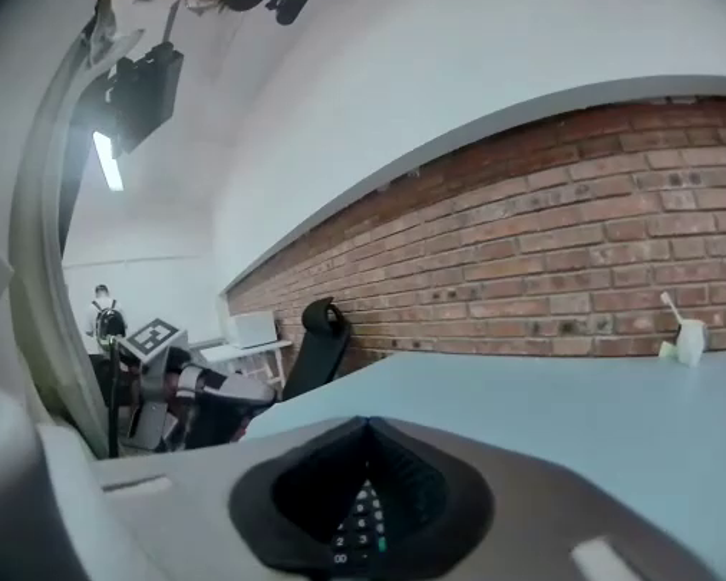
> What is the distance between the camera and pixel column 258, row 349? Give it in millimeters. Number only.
1475
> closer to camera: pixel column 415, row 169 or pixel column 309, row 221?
pixel column 415, row 169
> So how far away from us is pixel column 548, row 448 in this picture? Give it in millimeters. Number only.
204
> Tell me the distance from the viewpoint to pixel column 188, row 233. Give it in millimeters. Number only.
3162
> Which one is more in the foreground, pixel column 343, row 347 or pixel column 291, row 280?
pixel column 343, row 347
